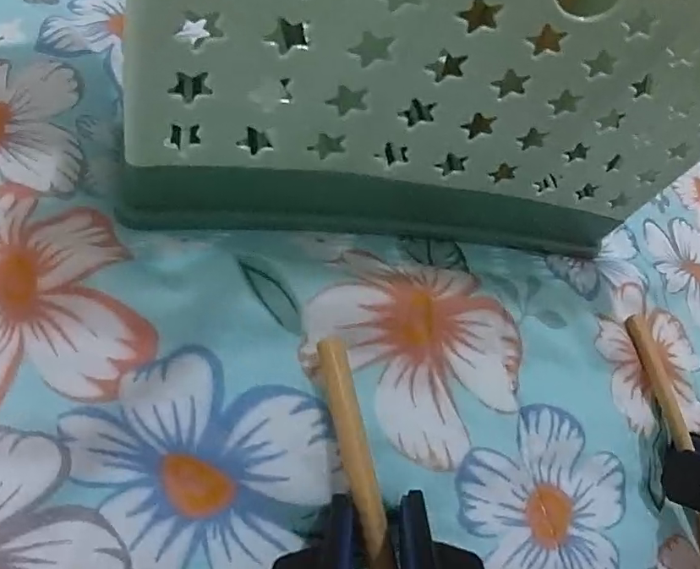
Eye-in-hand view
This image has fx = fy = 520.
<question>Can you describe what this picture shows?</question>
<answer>A green plastic container with star-shaped holes sits on a light blue floral cloth, with two thin wooden sticks held by black grippers in front of it.</answer>
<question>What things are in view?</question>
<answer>Green container, floral cloth, wooden sticks, black gripper parts</answer>
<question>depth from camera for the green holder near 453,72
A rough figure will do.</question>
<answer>It's about 117 mm away.</answer>
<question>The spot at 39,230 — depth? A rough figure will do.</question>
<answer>Roughly 119 mm.</answer>
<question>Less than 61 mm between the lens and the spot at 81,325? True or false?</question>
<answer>false</answer>
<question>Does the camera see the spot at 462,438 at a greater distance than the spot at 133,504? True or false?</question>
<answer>true</answer>
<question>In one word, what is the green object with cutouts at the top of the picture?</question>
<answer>Basket</answer>
